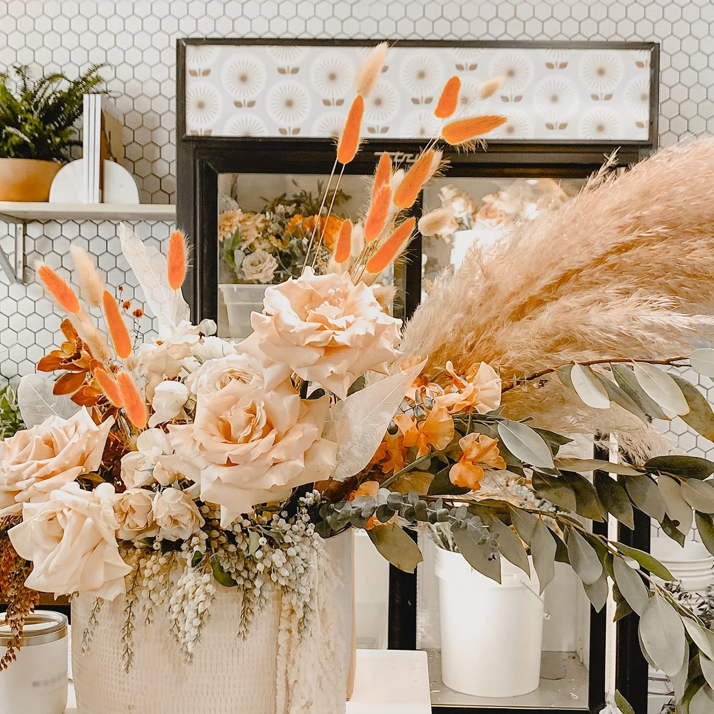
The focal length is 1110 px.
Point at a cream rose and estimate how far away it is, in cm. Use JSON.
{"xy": [256, 444], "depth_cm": 81.9}
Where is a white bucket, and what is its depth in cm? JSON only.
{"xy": [488, 629], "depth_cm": 280.2}
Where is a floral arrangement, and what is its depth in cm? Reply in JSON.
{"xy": [280, 235], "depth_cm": 296.9}
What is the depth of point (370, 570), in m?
2.83
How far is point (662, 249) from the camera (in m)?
0.87
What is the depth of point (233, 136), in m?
2.77
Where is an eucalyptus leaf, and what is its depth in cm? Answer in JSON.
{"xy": [662, 635], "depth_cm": 84.2}
